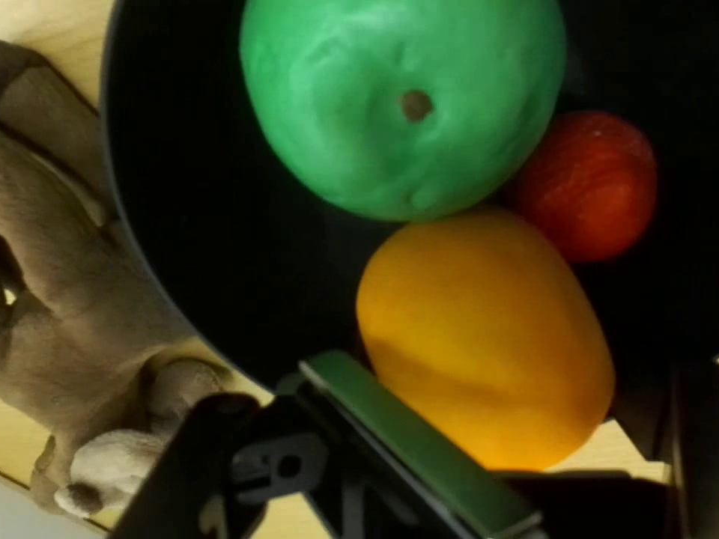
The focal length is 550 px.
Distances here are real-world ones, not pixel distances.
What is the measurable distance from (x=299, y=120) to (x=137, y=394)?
0.19 metres

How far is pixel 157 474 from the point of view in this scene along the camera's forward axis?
9.1 centimetres

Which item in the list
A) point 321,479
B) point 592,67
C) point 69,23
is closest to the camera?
point 321,479

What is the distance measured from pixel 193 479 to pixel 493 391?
0.218ft

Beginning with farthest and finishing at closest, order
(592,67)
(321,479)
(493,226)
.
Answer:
(592,67) → (493,226) → (321,479)

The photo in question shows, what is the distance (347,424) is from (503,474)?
0.097 ft

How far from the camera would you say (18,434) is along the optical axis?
1.100 feet

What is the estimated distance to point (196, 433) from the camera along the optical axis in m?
0.10

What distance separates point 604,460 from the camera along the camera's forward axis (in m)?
0.26

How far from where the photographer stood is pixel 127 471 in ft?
0.75

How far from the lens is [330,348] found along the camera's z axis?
186mm

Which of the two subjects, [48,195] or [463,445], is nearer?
[463,445]

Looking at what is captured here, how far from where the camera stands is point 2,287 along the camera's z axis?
223 mm

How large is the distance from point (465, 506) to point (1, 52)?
20.3 centimetres

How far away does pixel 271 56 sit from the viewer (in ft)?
0.39

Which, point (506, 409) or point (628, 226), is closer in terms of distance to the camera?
point (506, 409)

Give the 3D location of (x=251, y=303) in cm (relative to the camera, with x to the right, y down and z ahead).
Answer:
(-3.5, 1.1, 17.9)

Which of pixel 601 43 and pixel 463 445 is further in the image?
pixel 601 43

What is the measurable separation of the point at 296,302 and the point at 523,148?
9.6 centimetres

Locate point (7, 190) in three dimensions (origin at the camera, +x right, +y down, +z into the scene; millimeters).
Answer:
(-108, -24, 174)

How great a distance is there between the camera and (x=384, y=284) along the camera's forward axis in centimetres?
13.8

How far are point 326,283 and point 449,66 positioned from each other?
0.10m

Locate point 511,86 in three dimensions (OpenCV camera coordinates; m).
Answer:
(0.032, -0.038, 0.114)
